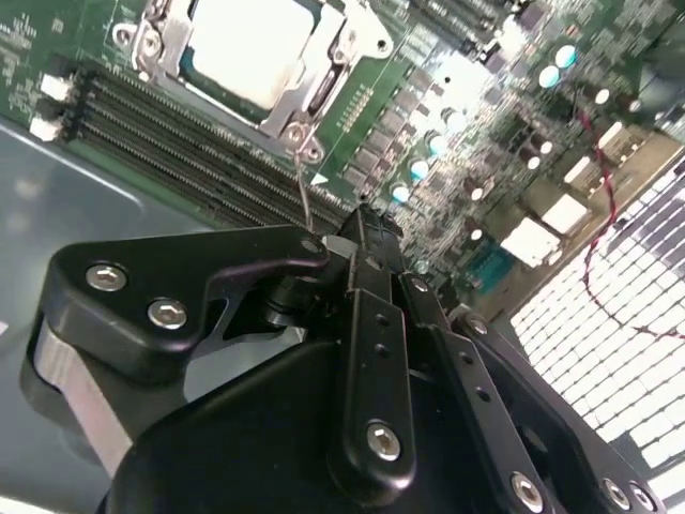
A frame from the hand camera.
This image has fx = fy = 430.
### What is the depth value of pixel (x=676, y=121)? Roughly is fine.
17 centimetres

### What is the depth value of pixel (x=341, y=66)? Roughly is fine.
18 centimetres

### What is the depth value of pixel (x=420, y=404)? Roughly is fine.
8 centimetres

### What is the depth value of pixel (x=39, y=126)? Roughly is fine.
18 centimetres

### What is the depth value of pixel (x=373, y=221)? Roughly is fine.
15 centimetres

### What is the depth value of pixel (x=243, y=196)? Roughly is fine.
21 centimetres

